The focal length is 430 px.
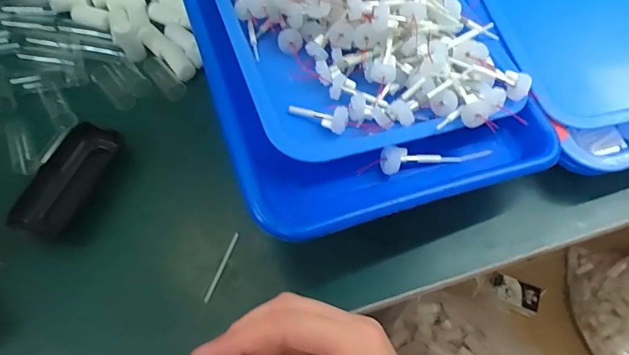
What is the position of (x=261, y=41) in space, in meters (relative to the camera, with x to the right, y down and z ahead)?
(-0.047, -0.121, 0.387)

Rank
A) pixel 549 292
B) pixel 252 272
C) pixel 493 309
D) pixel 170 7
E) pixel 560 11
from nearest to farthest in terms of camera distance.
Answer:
pixel 252 272, pixel 560 11, pixel 170 7, pixel 493 309, pixel 549 292

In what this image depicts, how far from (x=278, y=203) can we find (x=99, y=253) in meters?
0.189

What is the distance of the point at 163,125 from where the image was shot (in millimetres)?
433

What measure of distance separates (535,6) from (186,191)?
408mm

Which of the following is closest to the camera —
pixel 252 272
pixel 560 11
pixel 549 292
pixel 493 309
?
pixel 252 272

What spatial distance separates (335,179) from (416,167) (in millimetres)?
67

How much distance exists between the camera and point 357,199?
324 mm

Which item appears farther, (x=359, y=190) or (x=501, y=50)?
(x=501, y=50)

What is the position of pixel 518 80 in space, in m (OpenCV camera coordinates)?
(0.161, -0.077, 0.339)

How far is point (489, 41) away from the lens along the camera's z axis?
385 mm

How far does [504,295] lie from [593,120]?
0.729m

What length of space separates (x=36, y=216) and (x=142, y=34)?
0.218 metres

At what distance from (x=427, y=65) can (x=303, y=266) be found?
0.195 metres

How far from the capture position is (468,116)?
32.0 cm

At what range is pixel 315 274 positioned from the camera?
1.206ft

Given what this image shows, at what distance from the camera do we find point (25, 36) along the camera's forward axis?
1.580 ft

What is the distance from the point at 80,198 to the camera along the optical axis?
37.6cm

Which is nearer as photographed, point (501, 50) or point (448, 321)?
point (501, 50)

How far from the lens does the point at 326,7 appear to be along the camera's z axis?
35.9 centimetres

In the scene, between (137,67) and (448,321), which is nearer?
(137,67)

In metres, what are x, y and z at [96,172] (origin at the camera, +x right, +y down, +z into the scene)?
(-0.191, -0.004, 0.381)

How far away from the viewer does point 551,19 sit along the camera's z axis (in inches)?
17.24
